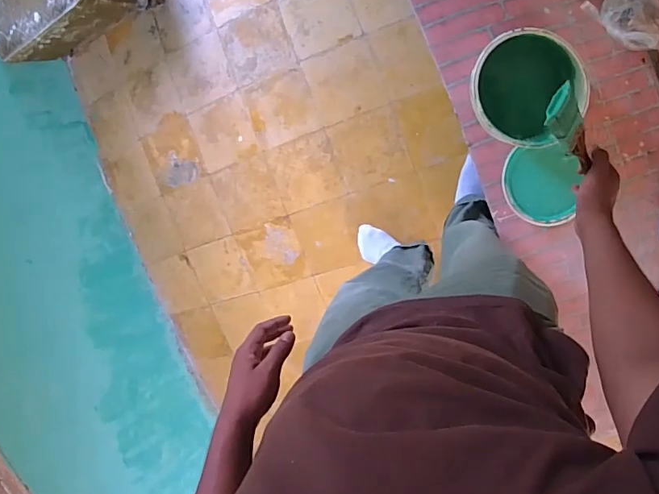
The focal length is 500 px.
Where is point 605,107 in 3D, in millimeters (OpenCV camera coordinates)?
(522, -262, 809)

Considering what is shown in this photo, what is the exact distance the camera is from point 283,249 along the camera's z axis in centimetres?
152.6

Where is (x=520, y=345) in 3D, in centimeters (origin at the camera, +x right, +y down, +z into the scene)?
(18.9, 10.1, 46.3)

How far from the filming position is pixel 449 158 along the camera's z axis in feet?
4.325

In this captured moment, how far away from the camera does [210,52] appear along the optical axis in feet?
4.615

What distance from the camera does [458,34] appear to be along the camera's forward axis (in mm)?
848

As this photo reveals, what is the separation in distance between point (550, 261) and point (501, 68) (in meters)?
0.406

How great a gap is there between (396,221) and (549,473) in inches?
47.83

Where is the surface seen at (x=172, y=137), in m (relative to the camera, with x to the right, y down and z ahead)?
(-0.513, -0.350, 1.527)

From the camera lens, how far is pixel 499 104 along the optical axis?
885mm

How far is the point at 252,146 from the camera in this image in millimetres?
1453

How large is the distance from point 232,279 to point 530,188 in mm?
1028

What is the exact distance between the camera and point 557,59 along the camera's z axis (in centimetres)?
83.4

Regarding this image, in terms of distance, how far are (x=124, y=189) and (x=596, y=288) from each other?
153.8 cm

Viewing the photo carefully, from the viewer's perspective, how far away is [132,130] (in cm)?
154.3

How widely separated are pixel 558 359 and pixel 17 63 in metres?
1.667

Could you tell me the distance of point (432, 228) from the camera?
1.396m
